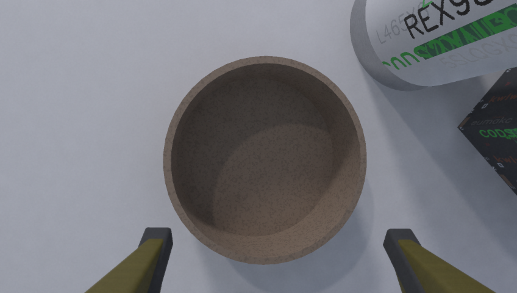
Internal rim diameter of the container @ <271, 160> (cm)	7.1 centimetres
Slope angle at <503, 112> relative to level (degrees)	90 deg
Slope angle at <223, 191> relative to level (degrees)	0 deg
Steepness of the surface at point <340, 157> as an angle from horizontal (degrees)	89 deg
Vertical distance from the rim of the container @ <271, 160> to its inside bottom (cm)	2.5 centimetres
